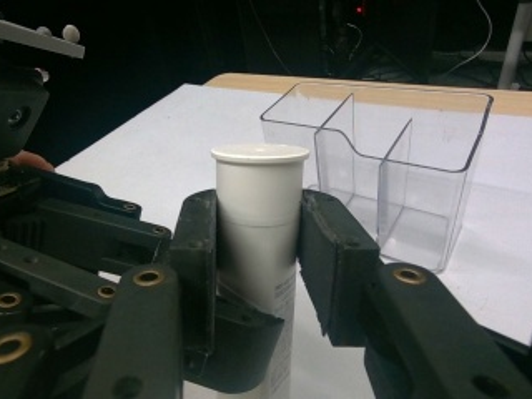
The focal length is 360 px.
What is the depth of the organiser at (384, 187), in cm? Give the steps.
Real size ~ 12.4 cm
Opposite edges: (265, 134), (468, 185)
Apparent size = sqrt((468 - 265)**2 + (185 - 134)**2) = 209 px
Distance = focal length * real size / apparent size = 360 * 12.4 / 209 = 21.4 cm
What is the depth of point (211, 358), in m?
0.094
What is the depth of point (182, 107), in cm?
55.3
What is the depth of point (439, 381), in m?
0.046
